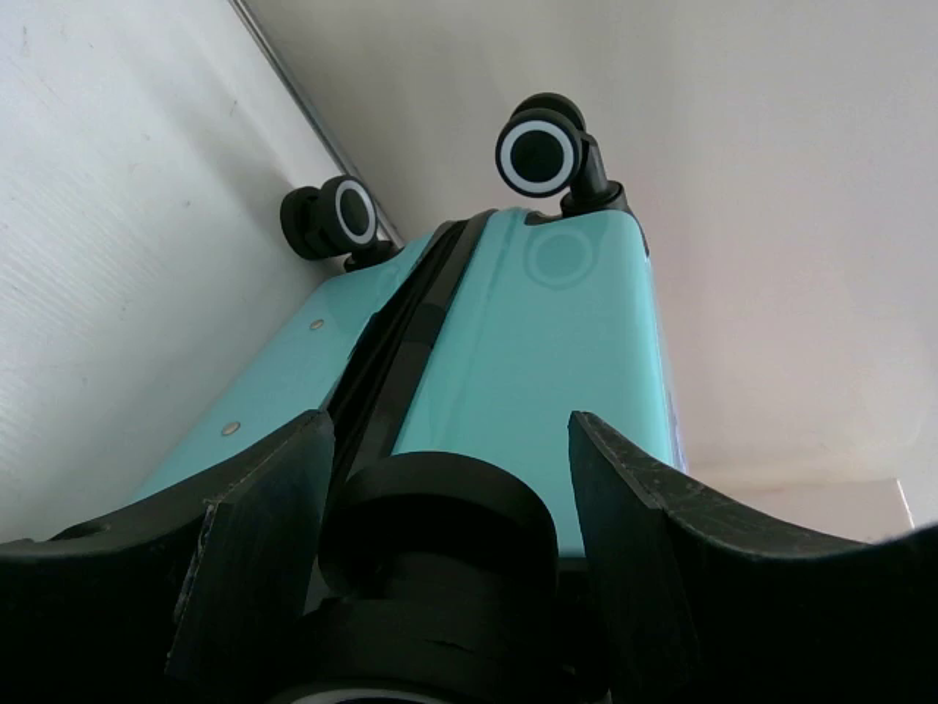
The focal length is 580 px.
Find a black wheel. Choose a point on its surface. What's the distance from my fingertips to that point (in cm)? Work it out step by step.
Where the fingertips would meet: at (450, 422), depth: about 14.9 cm
Black wheel: at (538, 150), depth: about 34.3 cm
Ahead = object depth - fingertip depth = 34.3 - 14.9 = 19.4 cm
Right of the fingertips: about 4.5 cm
Down from the fingertips: about -14.2 cm
Distance = sqrt(ahead^2 + right^2 + down^2) = sqrt(19.4^2 + 4.5^2 + (-14.2)^2) = 24.5 cm
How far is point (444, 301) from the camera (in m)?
0.310
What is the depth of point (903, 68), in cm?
42.2
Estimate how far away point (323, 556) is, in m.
0.127
